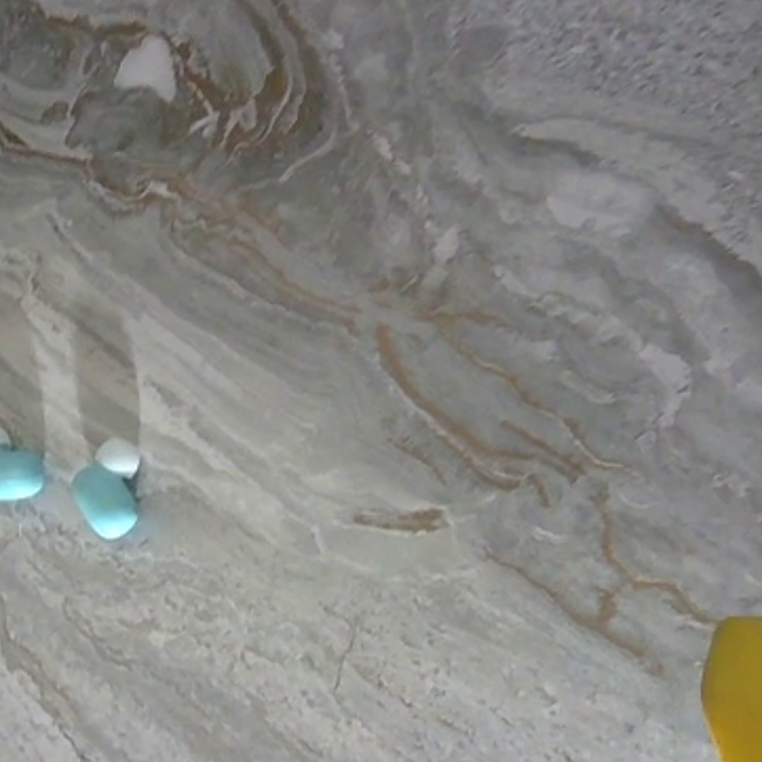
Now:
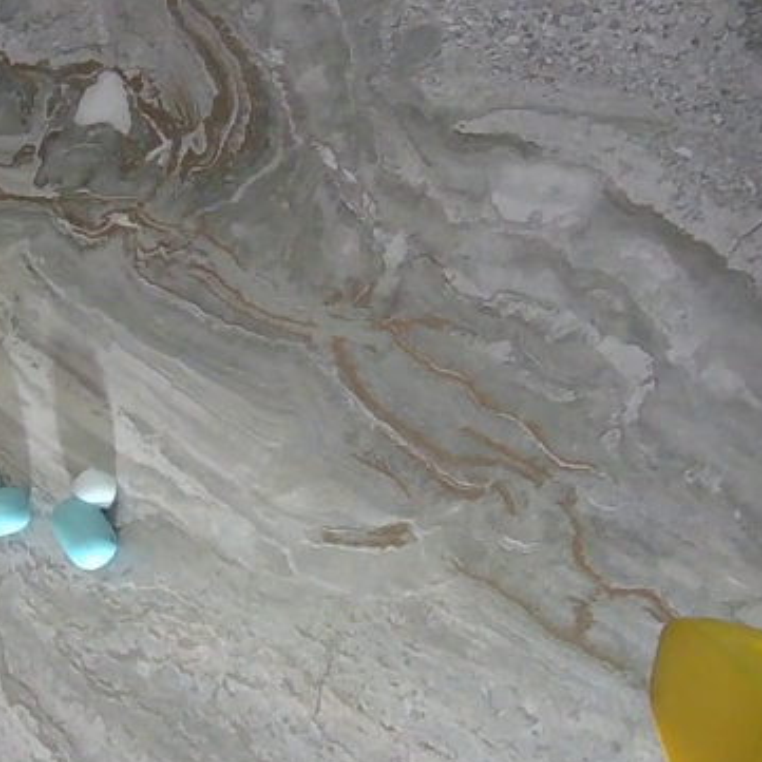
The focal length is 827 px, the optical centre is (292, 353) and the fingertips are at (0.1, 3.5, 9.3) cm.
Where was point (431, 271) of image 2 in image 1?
[481, 268]
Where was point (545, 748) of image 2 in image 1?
[561, 727]
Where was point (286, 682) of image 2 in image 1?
[306, 657]
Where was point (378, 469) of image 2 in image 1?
[415, 456]
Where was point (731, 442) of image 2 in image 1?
[759, 451]
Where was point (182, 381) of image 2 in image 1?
[215, 356]
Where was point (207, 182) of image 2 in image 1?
[255, 159]
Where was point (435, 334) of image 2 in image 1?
[481, 329]
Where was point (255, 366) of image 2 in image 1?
[294, 347]
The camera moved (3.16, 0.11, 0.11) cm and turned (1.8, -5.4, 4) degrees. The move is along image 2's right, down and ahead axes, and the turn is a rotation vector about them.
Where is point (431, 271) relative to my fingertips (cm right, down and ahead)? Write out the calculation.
In image 1: (481, 268)
Lens distortion: small
Corrected for the turn = (481, 268) rotated by (-1.8, 5.4, -4) degrees = (559, 276)
Disparity in x = 559 - 431 = 128 px
Pixels from centre = 559 - 292 = 267 px
Depth = (focal length * move right - pixels from centre * move ahead) / disparity = (827 * 3.16 - 267 * 0.11) / 128 = (2613.32 - 29.37) / 128 = 2583.95 / 128 = 20.2 cm
Right of the camera = (x - centre x) * depth / focal length = (431 - 292) * 20.2 / 827 = 3.4 cm
Down from the camera = (y - centre y) * depth / focal length = (271 - 353) * 20.2 / 827 = -2.0 cm
From the fingertips = (right, down, depth) - fingertips = (3.4, -2.0, 20.2) - (0.1, 3.5, 9.3) = (3.3, -5.5, 10.9) cm
Between the fingers? no
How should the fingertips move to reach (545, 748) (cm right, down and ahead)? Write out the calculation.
In image 1: (561, 727)
Lens distortion: small
Corrected for the turn = (561, 727) rotated by (-1.8, 5.4, -4) degrees = (683, 750)
Disparity in x = 683 - 545 = 138 px
Pixels from centre = 683 - 292 = 391 px
Depth = (focal length * move right - pixels from centre * move ahead) / disparity = (827 * 3.16 - 391 * 0.11) / 138 = (2613.32 - 43.01) / 138 = 2570.31 / 138 = 18.6 cm
Right of the camera ~ 5.8 cm
Down from the camera ~ 9.0 cm
From the fingertips = (right, down, depth) - fingertips = (5.8, 9.0, 18.6) - (0.1, 3.5, 9.3) = (5.7, 5.5, 9.3) cm
Between the fingers? no
